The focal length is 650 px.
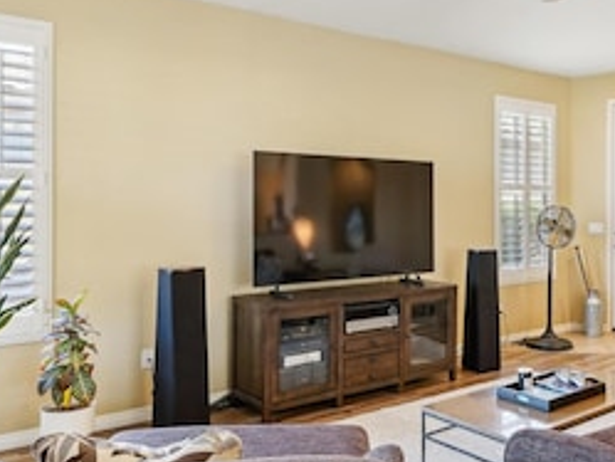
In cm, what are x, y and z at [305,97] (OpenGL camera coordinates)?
(2, 97, -476)

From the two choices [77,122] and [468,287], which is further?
[468,287]

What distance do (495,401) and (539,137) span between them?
13.0ft

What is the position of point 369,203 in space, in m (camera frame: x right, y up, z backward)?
(0.48, 0.20, -4.70)

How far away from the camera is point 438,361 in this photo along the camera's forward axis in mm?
4866

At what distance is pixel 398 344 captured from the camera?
463cm

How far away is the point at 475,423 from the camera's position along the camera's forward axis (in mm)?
2735

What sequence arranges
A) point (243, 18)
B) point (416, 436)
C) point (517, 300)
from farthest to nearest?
point (517, 300)
point (243, 18)
point (416, 436)

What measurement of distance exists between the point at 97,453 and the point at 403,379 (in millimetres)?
3466

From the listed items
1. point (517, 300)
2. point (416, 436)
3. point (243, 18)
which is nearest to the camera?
point (416, 436)

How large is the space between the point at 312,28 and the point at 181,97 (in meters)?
1.13

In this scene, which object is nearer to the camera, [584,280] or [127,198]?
[127,198]

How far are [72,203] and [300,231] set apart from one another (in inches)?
52.4

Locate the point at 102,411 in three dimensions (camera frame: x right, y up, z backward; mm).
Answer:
(-1113, -1025, -4162)

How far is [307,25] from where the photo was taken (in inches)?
187

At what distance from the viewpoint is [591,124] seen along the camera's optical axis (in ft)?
20.8

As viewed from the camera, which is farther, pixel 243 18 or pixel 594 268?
pixel 594 268

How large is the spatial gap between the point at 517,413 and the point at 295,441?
118cm

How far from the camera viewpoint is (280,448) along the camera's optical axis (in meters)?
2.12

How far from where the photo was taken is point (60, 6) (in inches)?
155

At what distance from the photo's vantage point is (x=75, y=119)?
13.1 ft

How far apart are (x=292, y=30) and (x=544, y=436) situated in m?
3.52

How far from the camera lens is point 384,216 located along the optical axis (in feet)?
15.7
